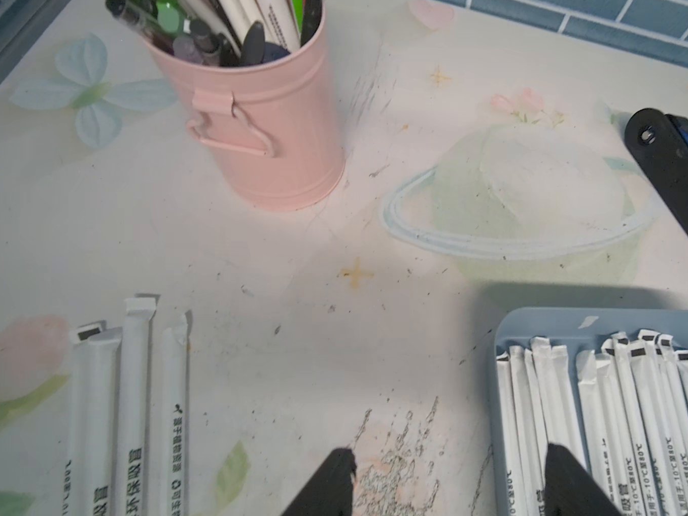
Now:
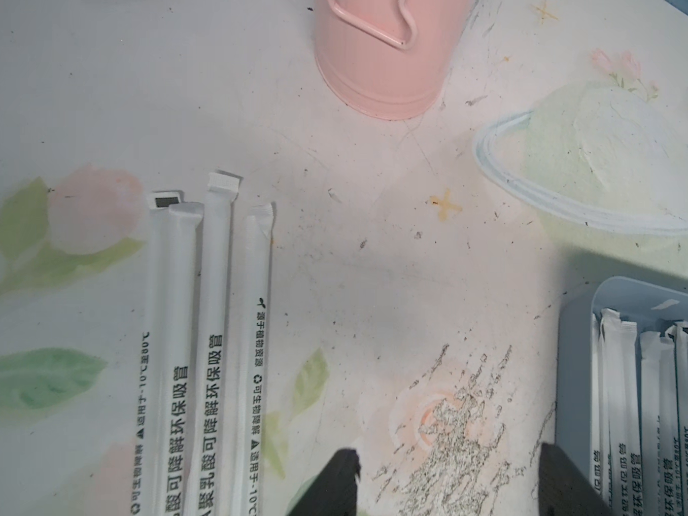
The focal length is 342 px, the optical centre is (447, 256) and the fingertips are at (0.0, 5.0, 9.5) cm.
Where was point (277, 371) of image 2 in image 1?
[198, 473]
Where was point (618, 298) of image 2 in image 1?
[534, 327]
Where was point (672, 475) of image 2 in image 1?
[629, 500]
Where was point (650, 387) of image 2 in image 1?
[592, 409]
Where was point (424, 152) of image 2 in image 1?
[332, 230]
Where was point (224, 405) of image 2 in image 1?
out of view
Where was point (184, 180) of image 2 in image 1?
[108, 310]
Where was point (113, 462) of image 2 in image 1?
out of view
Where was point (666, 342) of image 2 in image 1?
[603, 358]
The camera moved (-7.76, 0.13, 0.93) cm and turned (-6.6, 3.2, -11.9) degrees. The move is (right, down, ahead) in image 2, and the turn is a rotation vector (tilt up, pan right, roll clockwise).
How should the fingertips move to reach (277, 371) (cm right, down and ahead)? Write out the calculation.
Match in image 1: (198, 473)
Lens distortion: small
With the camera's turn undone = (198, 473) rotated by (6.6, -3.2, 11.9) degrees = (147, 374)
Disparity in x = 147 - 277 = -130 px
Pixels from centre = 147 - 447 = -300 px
Depth = (focal length * move right - pixels from centre * move ahead) / disparity = (342 * (-7.76) - (-300) * 0.93) / (-130) = (-2653.92 - (-279)) / (-130) = -2374.92 / (-130) = 18.3 cm
Right of the camera ~ -9.0 cm
Down from the camera ~ 5.7 cm
From the fingertips = (right, down, depth) - fingertips = (-9.0, 5.7, 18.3) - (0.0, 5.0, 9.5) = (-9.0, 0.7, 8.8) cm
Would closing now pinch that exact spot? no
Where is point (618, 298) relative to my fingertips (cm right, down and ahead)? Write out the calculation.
Match in image 1: (534, 327)
Lens distortion: small
With the camera's turn undone = (534, 327) rotated by (6.6, -3.2, 11.9) degrees = (501, 300)
Disparity in x = 501 - 618 = -117 px
Pixels from centre = 501 - 447 = 54 px
Depth = (focal length * move right - pixels from centre * move ahead) / disparity = (342 * (-7.76) - 54 * 0.93) / (-117) = (-2653.92 - 50.22) / (-117) = -2704.14 / (-117) = 23.1 cm
Right of the camera ~ 11.6 cm
Down from the camera ~ 2.6 cm
From the fingertips = (right, down, depth) - fingertips = (11.6, 2.6, 23.1) - (0.0, 5.0, 9.5) = (11.6, -2.4, 13.6) cm
Would closing now pinch that exact spot? no
